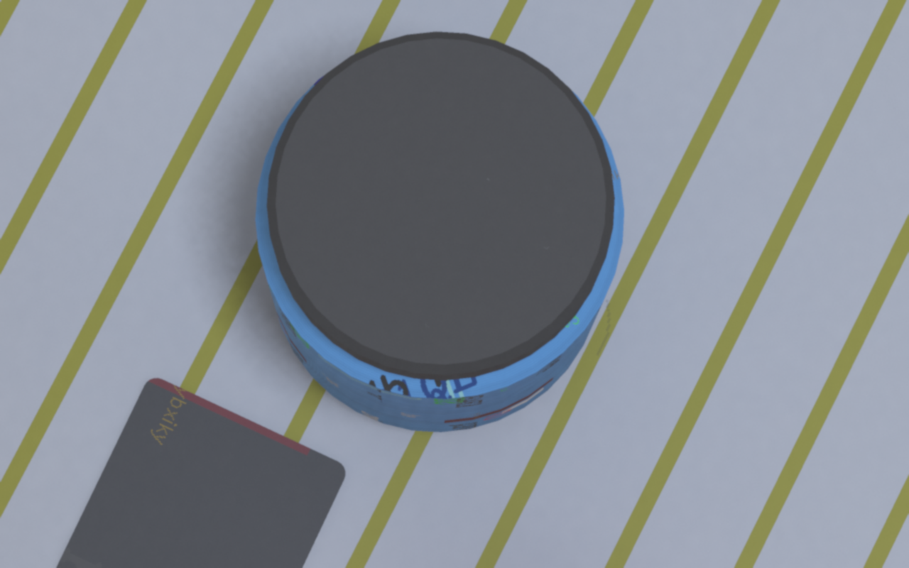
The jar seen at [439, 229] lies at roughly 692 mm from the camera.
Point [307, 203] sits 693 mm from the camera.
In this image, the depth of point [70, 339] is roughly 791 mm.
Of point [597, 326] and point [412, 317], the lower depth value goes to point [412, 317].
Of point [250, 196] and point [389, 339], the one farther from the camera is point [250, 196].
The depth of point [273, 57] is 802 mm.
